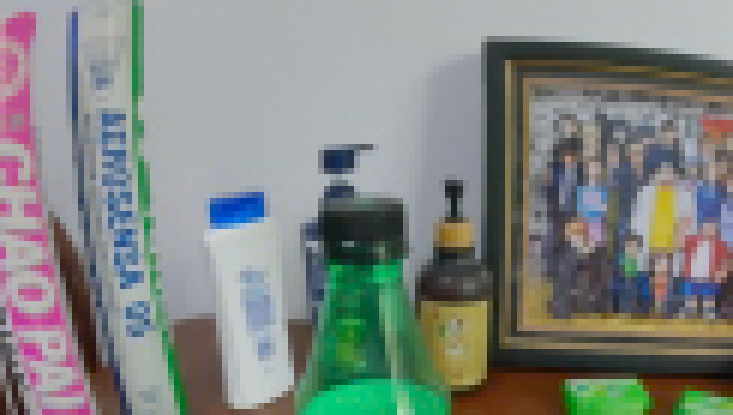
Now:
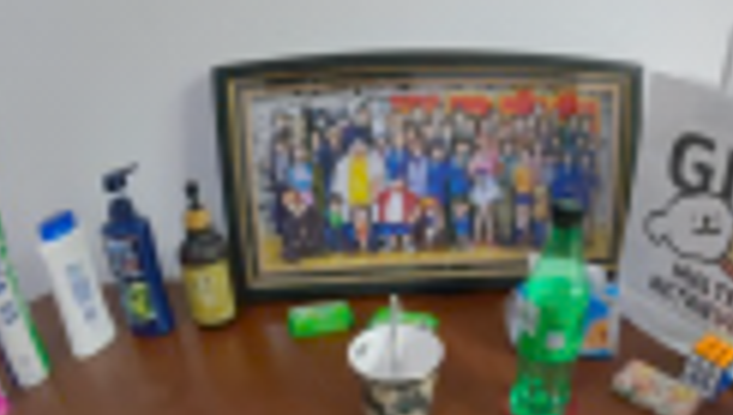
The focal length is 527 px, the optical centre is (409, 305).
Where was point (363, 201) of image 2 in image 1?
[666, 246]
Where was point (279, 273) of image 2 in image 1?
[543, 332]
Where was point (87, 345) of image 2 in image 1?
[252, 392]
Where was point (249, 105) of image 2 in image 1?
[529, 98]
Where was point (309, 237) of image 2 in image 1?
[590, 287]
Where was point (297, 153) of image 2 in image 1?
[589, 170]
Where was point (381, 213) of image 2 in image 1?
[685, 265]
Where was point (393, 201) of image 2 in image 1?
[701, 251]
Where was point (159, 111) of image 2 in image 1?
[392, 97]
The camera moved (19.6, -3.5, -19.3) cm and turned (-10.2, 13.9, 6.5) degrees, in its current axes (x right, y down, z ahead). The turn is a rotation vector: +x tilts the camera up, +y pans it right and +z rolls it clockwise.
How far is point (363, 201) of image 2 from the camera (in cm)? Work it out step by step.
Same point in image 1: (666, 246)
Lens distortion: too large to triangulate
Depth ≈ 73.7 cm
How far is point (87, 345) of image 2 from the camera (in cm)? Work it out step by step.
Same point in image 1: (252, 392)
Lens distortion: too large to triangulate
Depth ≈ 65.4 cm
